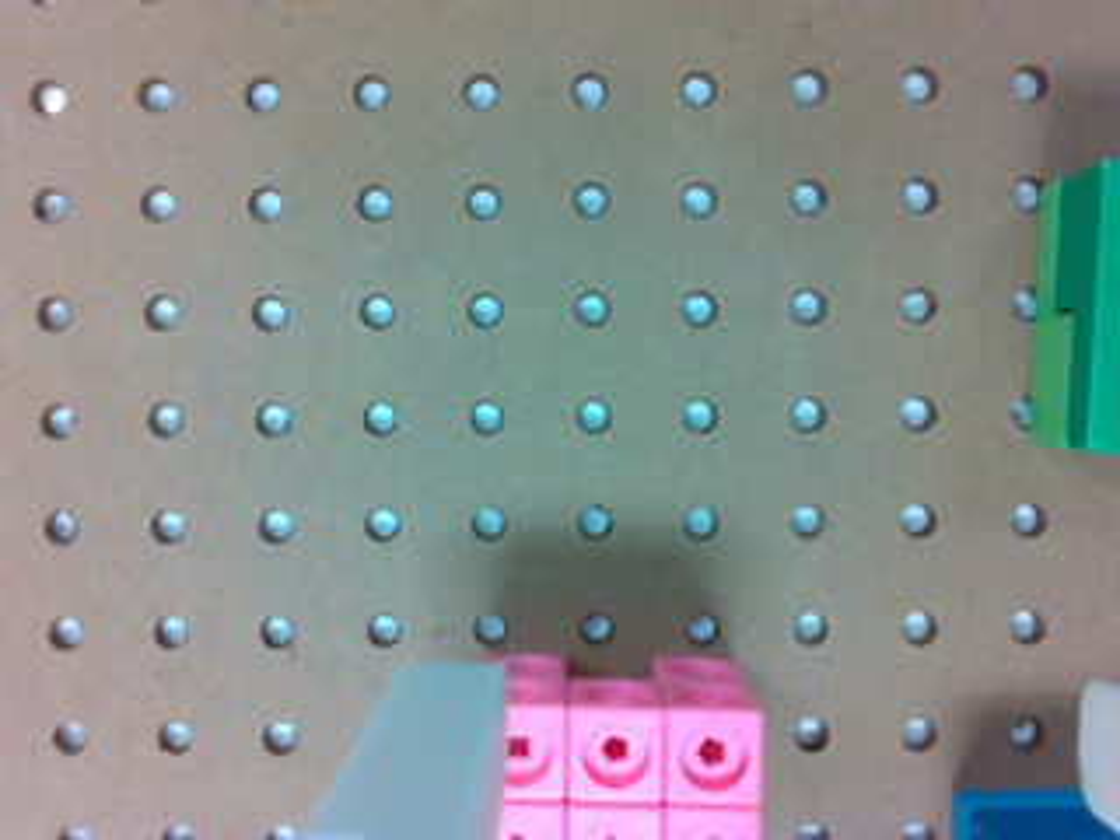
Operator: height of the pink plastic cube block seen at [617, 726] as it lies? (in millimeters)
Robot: 41
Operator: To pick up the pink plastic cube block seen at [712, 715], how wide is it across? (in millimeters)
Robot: 19
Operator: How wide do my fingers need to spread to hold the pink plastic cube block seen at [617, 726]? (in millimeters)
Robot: 18
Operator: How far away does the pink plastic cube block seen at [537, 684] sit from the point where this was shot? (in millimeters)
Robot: 230
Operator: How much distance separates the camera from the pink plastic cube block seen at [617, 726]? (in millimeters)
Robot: 215
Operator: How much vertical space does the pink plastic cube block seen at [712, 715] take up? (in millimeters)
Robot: 41
